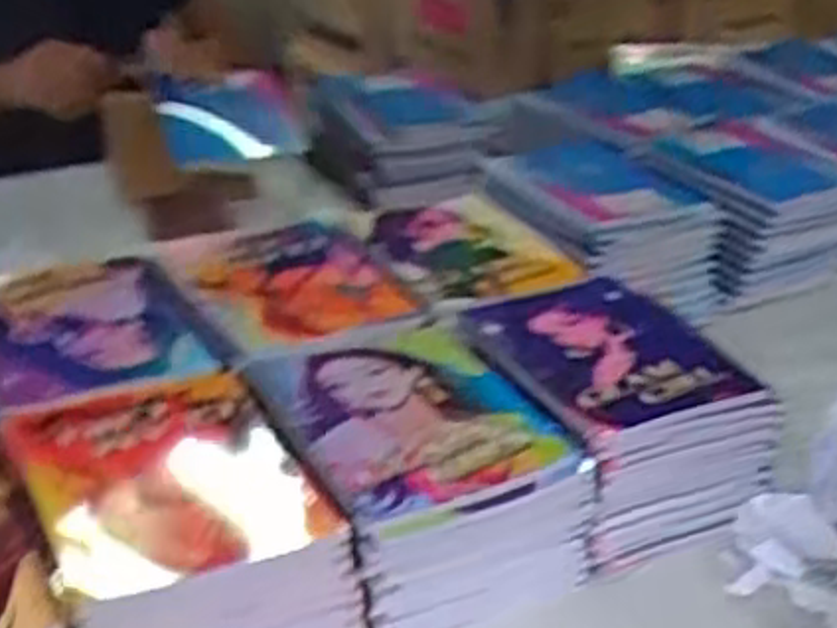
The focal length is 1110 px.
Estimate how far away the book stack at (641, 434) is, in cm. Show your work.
Edge pixels: (575, 282), (712, 532)
Physical span ~ 21.6 cm
Apparent span = sqrt((712 - 575)**2 + (532 - 282)**2) = 285 px
Depth = focal length * physical span / apparent span = 1110 * 21.6 / 285 = 84.1 cm
